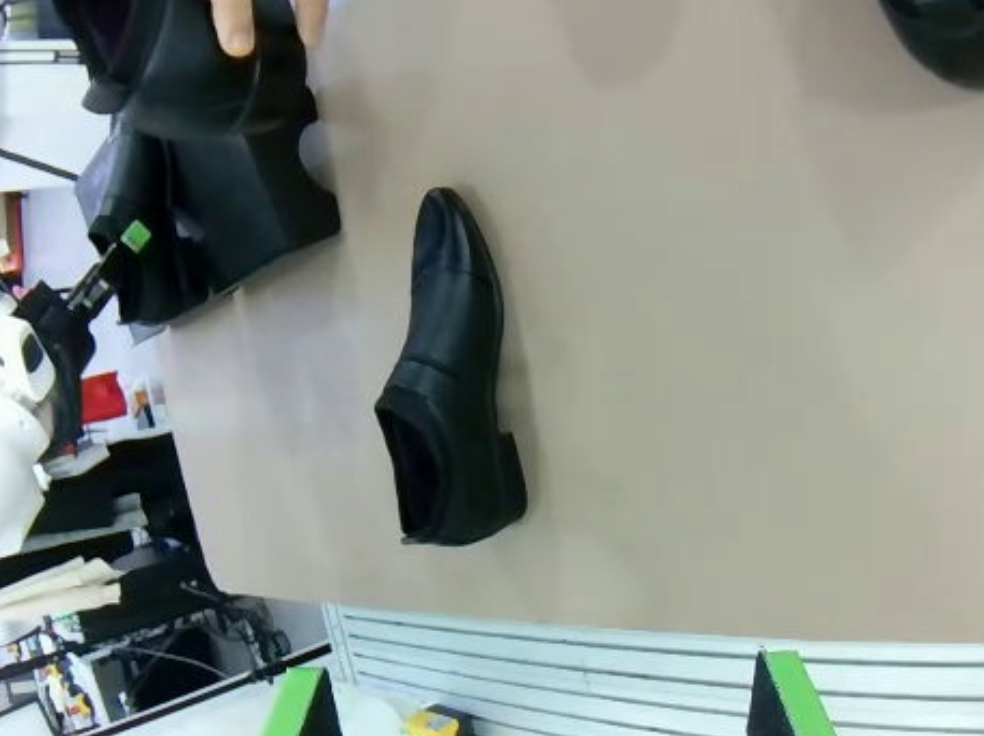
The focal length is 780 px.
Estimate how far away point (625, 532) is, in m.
0.556
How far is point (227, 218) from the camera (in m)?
0.706
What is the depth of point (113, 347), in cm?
361.0
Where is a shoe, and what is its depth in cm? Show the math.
Location: (457, 470)
Edges: (420, 207), (462, 542)
Apparent size = sqrt((462 - 420)^2 + (542 - 207)^2) = 338 px
Physical size: about 26.2 cm
Distance from the camera = focal length * physical size / apparent size = 780 * 26.2 / 338 = 60.5 cm
